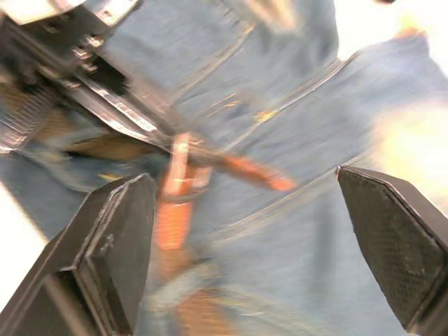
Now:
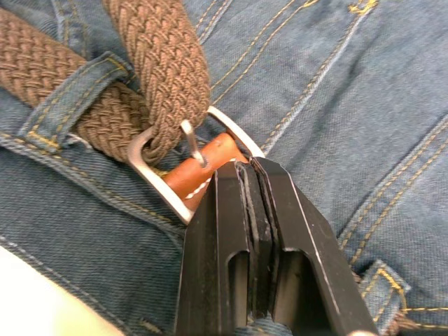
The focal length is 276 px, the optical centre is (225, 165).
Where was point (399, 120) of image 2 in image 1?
[256, 191]
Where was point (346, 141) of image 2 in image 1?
[217, 196]
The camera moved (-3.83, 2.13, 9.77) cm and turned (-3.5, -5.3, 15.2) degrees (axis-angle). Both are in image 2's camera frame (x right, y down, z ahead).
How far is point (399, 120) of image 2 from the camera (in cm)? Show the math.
In image 1: (256, 191)
Lens distortion: small
With the camera's turn undone = (256, 191) rotated by (3.5, 5.3, -15.2) degrees = (285, 162)
Shift in x = 285 - 399 = -114 px
Pixels from centre = 285 - 225 = 60 px
Depth = (focal length * move right - pixels from centre * move ahead) / shift = (276 * (-3.83) - 60 * 9.77) / (-114) = (-1057.08 - 586.2) / (-114) = -1643.28 / (-114) = 14.4 cm
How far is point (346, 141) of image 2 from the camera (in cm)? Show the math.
In image 1: (217, 196)
Lens distortion: small
With the camera's turn undone = (217, 196) rotated by (3.5, 5.3, -15.2) degrees = (248, 177)
Shift in x = 248 - 346 = -98 px
Pixels from centre = 248 - 225 = 23 px
Depth = (focal length * move right - pixels from centre * move ahead) / shift = (276 * (-3.83) - 23 * 9.77) / (-98) = (-1057.08 - 224.71) / (-98) = -1281.79 / (-98) = 13.1 cm
